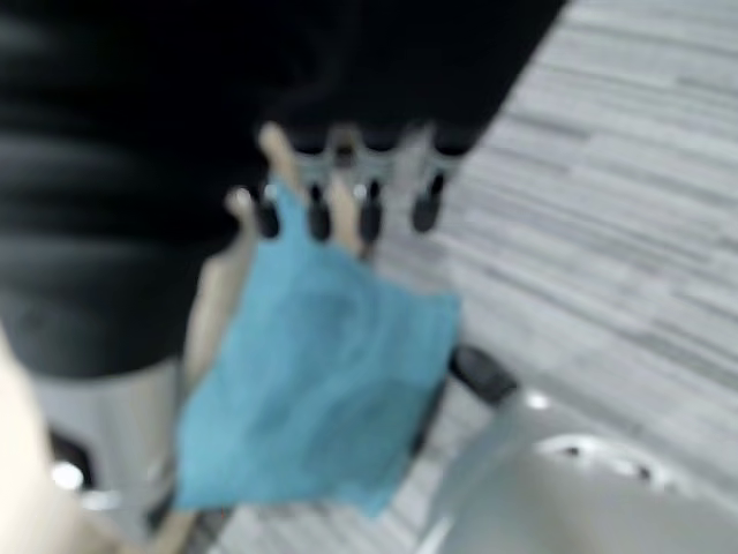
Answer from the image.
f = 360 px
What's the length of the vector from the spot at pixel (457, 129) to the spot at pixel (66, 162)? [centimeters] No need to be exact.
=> Measured point to point, the spot at pixel (457, 129) and the spot at pixel (66, 162) are 8 centimeters apart.
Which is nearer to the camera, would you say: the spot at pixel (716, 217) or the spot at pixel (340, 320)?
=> Checking the spot at pixel (716, 217) against the spot at pixel (340, 320), the one with less depth is the spot at pixel (340, 320).
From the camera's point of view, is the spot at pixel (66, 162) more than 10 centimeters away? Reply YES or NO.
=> NO
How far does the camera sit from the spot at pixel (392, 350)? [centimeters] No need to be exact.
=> The distance from the camera to the spot at pixel (392, 350) is 44 centimeters.
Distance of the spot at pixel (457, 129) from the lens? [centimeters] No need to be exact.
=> Measured from the camera, the spot at pixel (457, 129) is 9 centimeters away.
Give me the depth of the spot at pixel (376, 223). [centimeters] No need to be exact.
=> From where the picture was taken, the spot at pixel (376, 223) is about 16 centimeters away.
